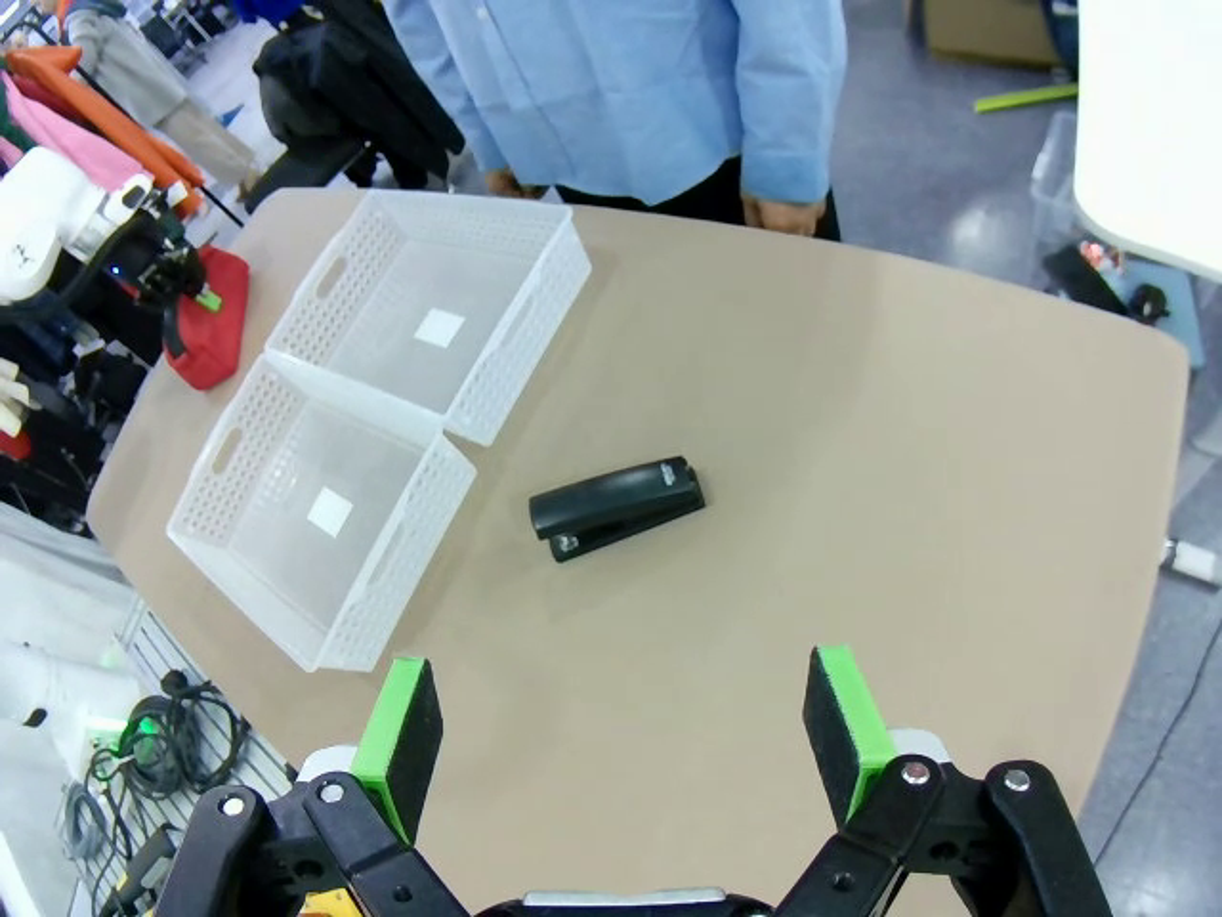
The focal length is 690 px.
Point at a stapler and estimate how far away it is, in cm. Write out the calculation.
Pixel: (615, 505)
Endpoints: (536, 533), (697, 479)
Size in pixels = sqrt((697 - 536)^2 + (533 - 479)^2) = 170 px
True size ≈ 11.5 cm
Depth = focal length * true size / size in pixels = 690 * 11.5 / 170 = 46.7 cm
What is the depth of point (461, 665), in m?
0.509
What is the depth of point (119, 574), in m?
1.985
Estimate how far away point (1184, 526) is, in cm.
103.2
